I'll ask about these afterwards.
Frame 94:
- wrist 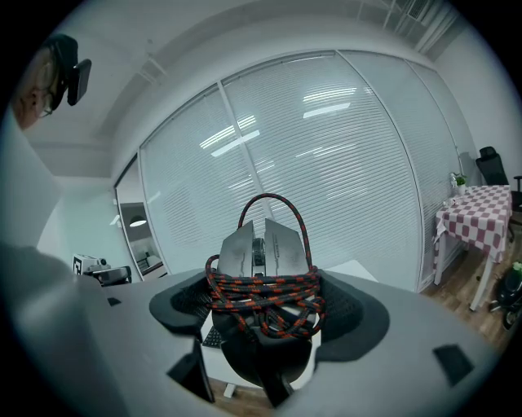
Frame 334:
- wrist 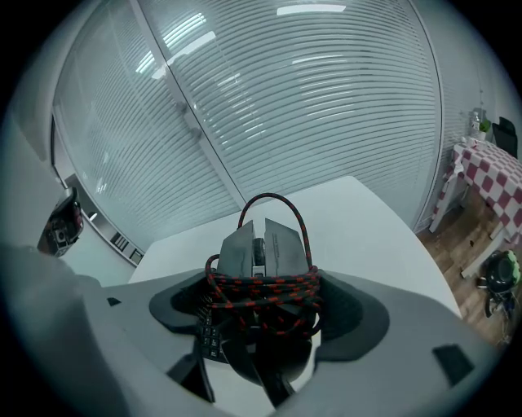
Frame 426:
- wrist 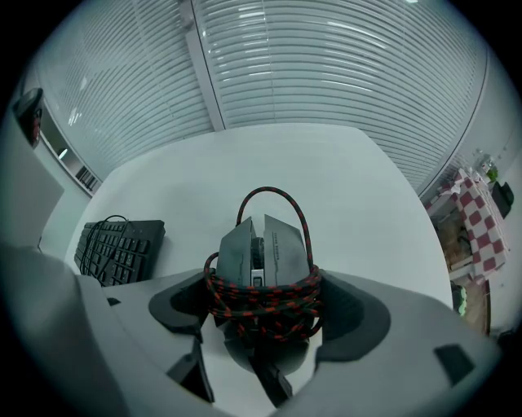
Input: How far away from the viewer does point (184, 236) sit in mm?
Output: 155 millimeters
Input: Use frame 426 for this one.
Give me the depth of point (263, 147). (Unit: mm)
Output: 241 millimeters
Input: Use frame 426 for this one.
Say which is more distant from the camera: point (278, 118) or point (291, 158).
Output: Point (278, 118)
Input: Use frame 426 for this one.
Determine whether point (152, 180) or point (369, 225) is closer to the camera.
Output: Point (369, 225)
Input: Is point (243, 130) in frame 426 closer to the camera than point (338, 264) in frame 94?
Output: Yep
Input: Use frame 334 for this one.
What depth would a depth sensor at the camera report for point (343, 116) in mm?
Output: 314 millimeters
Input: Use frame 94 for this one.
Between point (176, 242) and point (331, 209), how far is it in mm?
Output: 1255 millimeters
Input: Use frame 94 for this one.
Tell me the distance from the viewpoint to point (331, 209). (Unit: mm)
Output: 728 millimeters
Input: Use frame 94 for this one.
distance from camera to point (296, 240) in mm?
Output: 100 millimeters
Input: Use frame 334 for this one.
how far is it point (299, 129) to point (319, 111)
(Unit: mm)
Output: 94 millimeters
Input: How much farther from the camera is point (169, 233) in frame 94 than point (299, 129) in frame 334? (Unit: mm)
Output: 601 millimeters
